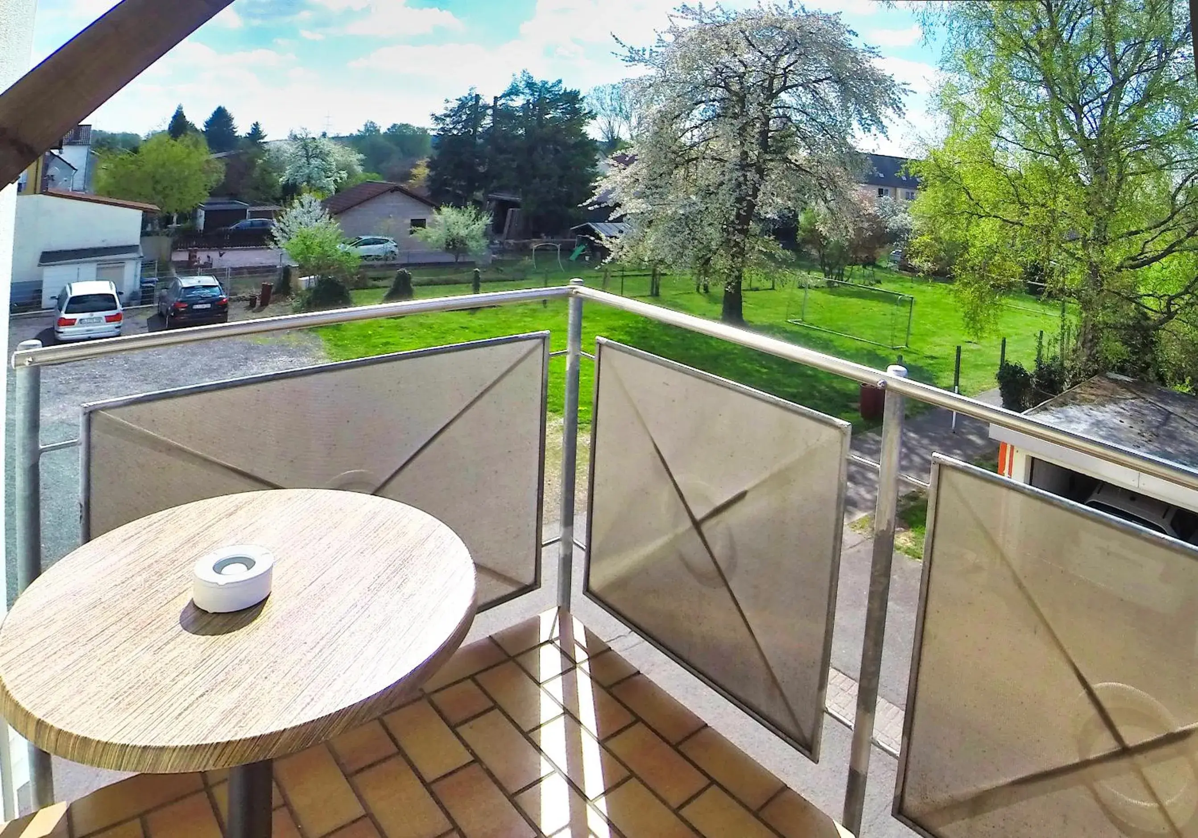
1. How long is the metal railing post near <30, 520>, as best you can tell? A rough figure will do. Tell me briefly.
0.8 meters or so.
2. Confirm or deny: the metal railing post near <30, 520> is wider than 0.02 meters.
Yes.
